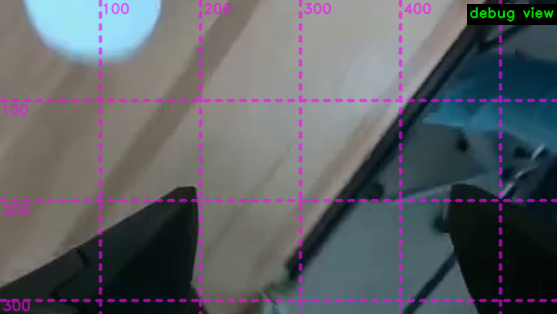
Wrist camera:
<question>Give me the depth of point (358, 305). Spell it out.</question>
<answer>one thousand two hundred fifty-one millimetres</answer>
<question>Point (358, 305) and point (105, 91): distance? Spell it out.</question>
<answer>one thousand one hundred twenty-two millimetres</answer>
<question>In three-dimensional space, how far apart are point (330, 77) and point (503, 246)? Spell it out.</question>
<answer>two hundred twenty-two millimetres</answer>
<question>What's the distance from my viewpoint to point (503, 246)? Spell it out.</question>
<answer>eighty-five millimetres</answer>
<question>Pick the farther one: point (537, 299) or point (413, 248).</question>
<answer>point (413, 248)</answer>
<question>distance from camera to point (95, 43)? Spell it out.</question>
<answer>one hundred fifty-three millimetres</answer>
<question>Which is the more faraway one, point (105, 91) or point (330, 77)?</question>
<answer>point (330, 77)</answer>
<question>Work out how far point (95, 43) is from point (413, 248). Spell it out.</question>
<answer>one thousand one hundred eighty-three millimetres</answer>
